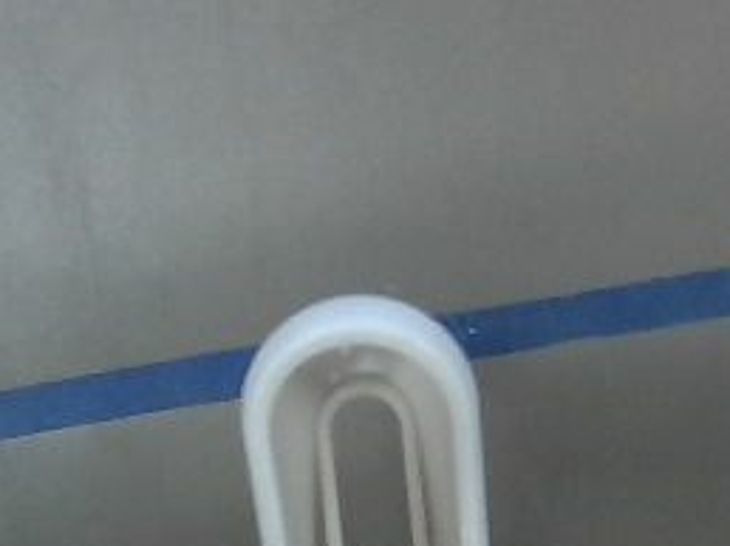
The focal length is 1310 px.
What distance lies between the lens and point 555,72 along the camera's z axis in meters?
0.26

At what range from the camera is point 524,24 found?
0.866 feet

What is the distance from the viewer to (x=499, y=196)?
0.26 meters

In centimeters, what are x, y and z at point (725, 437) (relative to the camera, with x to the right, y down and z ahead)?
(7.2, 3.3, 26.0)

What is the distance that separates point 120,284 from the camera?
0.869ft

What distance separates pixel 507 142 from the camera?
0.26 m

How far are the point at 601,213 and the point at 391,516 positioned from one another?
7.4cm

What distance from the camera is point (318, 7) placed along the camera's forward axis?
0.872 feet

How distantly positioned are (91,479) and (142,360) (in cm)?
2.7

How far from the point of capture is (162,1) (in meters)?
0.27

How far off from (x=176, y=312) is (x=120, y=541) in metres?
0.05

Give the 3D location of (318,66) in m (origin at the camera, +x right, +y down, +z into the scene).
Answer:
(-0.009, -0.041, 0.265)

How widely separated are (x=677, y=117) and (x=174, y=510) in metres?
0.13

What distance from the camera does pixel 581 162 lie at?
0.26 metres

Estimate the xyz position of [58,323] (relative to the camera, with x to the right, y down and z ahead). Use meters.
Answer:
(-0.062, 0.010, 0.265)

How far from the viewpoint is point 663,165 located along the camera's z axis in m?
0.26

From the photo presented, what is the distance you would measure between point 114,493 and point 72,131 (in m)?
0.07

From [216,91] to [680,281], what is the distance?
100mm
